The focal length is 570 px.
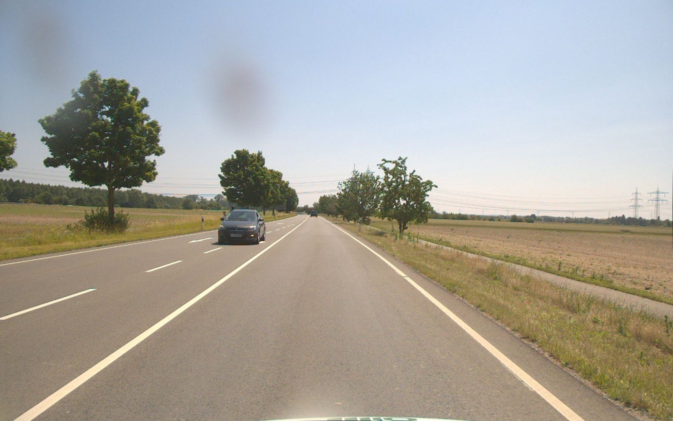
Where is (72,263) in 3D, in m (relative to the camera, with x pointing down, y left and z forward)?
(1.51, 7.59, 15.93)

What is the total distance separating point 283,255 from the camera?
19292mm

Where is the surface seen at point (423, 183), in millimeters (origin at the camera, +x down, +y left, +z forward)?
(-1593, -5769, 40269)

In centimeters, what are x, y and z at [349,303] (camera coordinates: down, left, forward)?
(155, -13, 954)

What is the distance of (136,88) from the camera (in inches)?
1313

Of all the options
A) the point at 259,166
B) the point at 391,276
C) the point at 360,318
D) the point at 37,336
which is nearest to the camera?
the point at 37,336

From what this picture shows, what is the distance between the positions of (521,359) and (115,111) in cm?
3043

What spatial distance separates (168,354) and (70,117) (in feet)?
93.5

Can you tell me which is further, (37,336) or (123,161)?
(123,161)

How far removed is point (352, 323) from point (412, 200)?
3119 cm

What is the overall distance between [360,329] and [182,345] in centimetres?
226

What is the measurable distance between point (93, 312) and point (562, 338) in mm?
6450

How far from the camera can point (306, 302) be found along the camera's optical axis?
9.65 m

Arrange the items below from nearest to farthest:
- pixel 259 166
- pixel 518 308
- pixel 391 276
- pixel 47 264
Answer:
1. pixel 518 308
2. pixel 391 276
3. pixel 47 264
4. pixel 259 166

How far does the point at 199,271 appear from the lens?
45.9 ft

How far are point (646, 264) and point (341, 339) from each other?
112 ft

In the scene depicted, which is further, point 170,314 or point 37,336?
point 170,314

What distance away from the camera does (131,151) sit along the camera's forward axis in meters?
30.6

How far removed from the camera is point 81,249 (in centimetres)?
2114

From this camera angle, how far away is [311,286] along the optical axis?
11561 mm

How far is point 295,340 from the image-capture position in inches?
264

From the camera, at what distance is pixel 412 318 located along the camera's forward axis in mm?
8260
